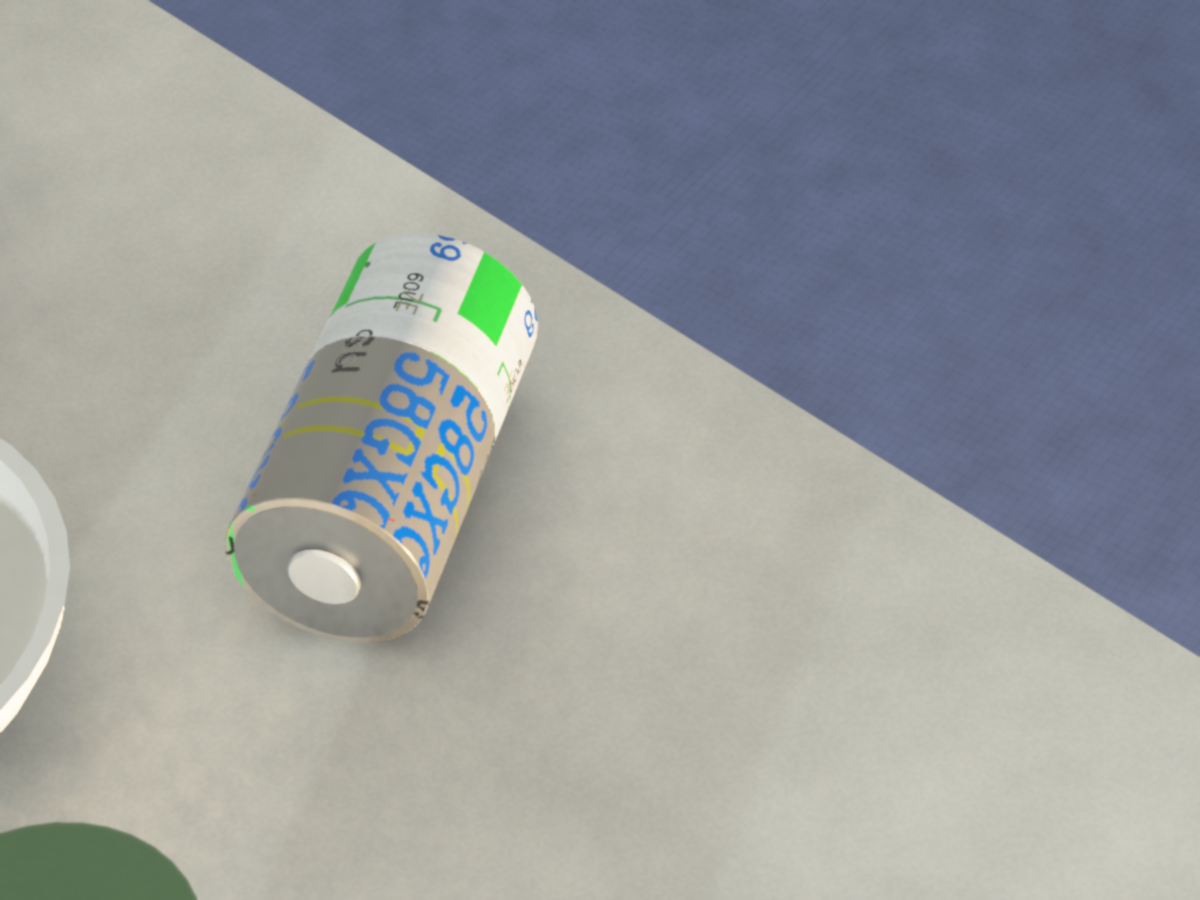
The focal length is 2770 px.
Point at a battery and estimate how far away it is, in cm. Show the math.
Pixel: (384, 440)
Edges: (299, 627), (480, 250)
Apparent size = √((480 − 299)² + (627 − 250)²) = 418 px
Actual size ≈ 6.9 cm
Distance from the camera = focal length × actual size ÷ apparent size = 2770 × 6.9 ÷ 418 = 45.7 cm
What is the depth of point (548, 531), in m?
0.453
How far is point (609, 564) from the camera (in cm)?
44.7
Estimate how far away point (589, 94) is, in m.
2.569
